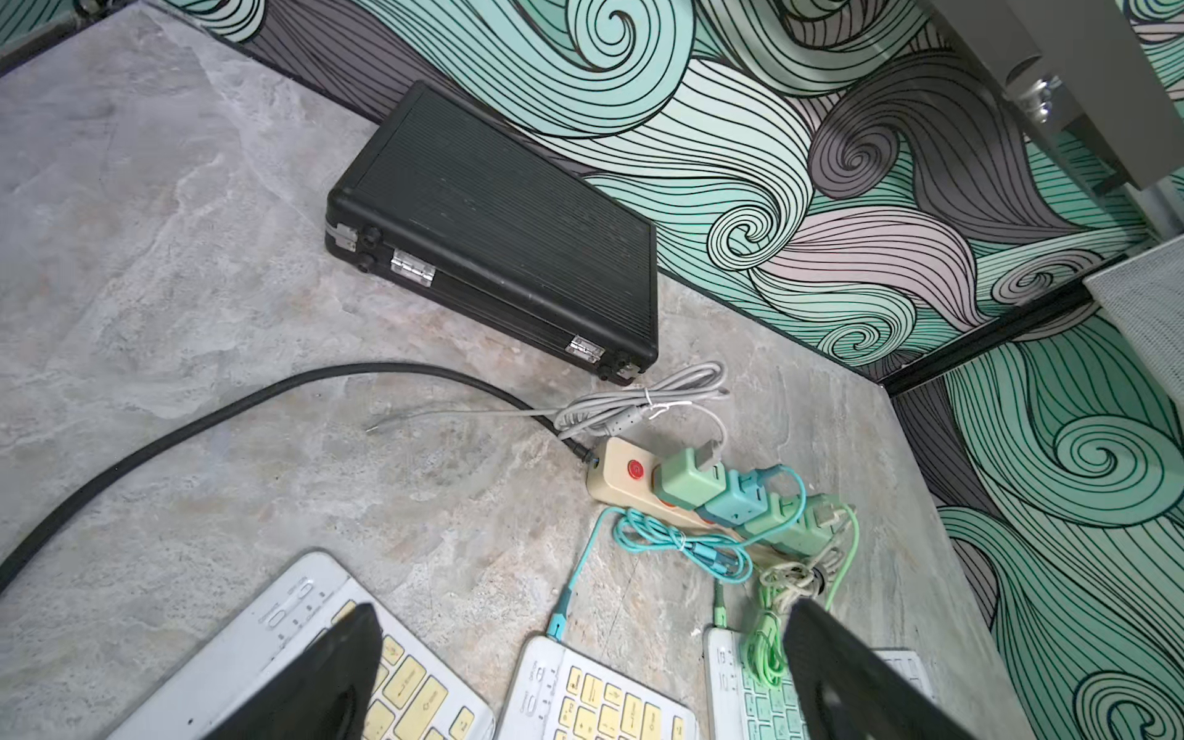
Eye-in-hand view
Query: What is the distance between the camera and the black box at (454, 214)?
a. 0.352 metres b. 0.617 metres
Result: a
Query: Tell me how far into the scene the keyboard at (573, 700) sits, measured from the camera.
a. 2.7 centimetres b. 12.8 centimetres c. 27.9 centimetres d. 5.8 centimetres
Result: c
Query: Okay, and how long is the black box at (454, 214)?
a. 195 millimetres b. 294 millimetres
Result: b
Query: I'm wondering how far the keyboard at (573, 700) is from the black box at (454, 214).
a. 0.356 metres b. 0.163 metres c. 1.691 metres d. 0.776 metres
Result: a
